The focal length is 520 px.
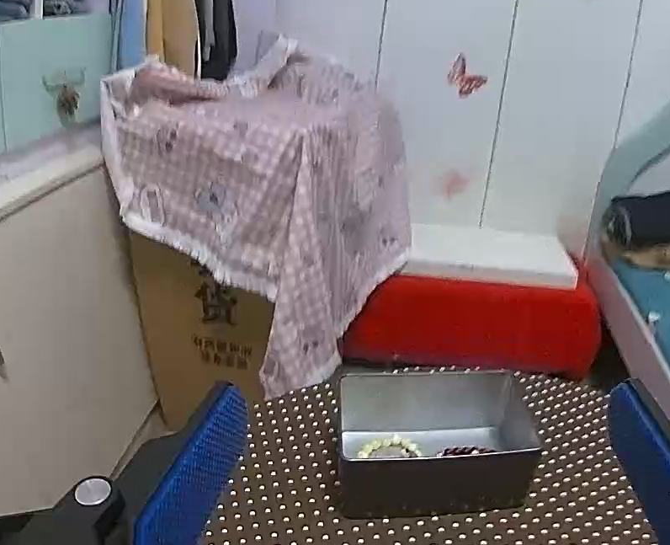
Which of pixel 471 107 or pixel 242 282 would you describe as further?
pixel 471 107

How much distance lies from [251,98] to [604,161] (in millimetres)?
1137

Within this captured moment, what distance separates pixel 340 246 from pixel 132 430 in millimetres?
719

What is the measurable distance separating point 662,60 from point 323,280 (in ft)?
4.277

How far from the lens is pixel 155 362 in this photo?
1.277 metres

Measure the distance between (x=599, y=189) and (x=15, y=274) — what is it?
1646 mm

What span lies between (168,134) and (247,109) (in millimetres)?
200

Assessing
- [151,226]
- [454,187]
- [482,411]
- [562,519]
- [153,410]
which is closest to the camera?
[562,519]

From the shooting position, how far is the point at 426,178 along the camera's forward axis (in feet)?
5.501

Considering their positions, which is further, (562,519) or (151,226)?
(151,226)

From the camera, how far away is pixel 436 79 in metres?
1.528

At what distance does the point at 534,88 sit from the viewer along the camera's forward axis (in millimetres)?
1477

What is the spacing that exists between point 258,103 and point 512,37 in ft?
2.686

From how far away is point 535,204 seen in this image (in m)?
1.644

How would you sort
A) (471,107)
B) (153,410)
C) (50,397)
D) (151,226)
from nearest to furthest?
(50,397) → (151,226) → (153,410) → (471,107)

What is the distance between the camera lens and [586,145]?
4.971 feet

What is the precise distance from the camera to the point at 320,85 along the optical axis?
4.464 ft

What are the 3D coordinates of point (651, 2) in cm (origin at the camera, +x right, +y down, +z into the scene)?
(96.5, -85.7, 125.3)

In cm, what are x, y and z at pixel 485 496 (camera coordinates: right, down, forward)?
(10.5, 16.7, 34.9)

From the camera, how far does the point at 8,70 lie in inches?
30.56

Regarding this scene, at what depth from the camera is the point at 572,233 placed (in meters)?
1.660

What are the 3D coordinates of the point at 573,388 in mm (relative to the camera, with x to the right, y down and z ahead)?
(241, 123, 486)

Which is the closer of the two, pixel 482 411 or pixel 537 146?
pixel 482 411
